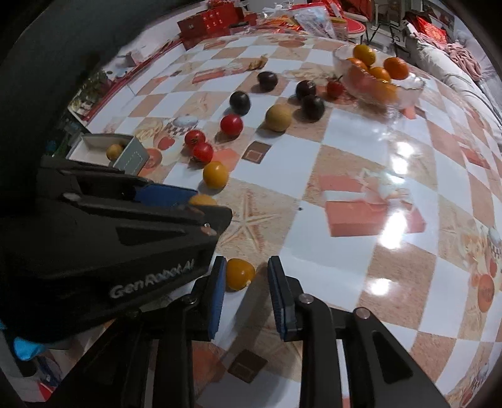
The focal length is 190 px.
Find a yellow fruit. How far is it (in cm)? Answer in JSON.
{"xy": [241, 272], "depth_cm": 12.1}
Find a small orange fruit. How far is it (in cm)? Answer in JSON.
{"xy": [377, 74], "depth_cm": 15.1}
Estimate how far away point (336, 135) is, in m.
0.16
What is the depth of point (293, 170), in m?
0.16
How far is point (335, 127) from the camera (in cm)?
16.7
